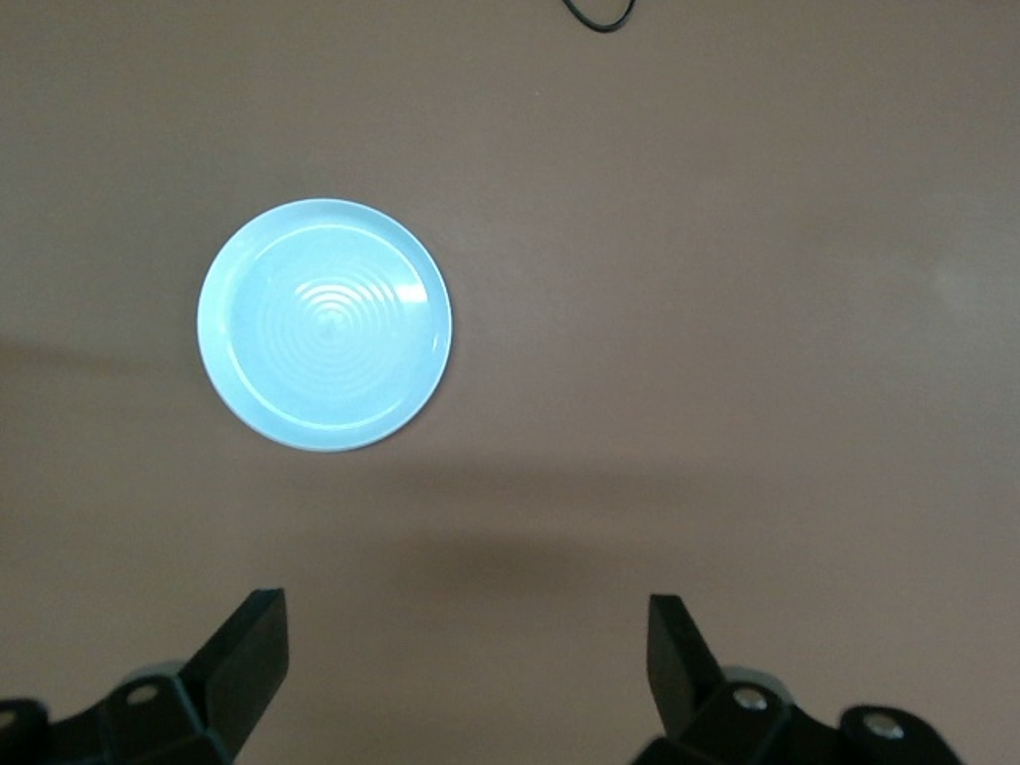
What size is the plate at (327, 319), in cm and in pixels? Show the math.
Physical size ≈ 18.8 cm
Edges: (198, 325), (451, 325)
Size in pixels = 451 - 198 = 253 px
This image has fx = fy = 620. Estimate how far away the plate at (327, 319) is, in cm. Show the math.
Distance from the camera = focal length × physical size / size in pixels = 620 × 18.8 / 253 = 46.1 cm
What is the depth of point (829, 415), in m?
0.49
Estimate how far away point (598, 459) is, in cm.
48.6
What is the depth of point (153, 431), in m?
0.47
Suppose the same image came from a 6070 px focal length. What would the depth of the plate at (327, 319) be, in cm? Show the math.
Distance from the camera = focal length × physical size / size in pixels = 6070 × 18.8 / 253 = 451.1 cm
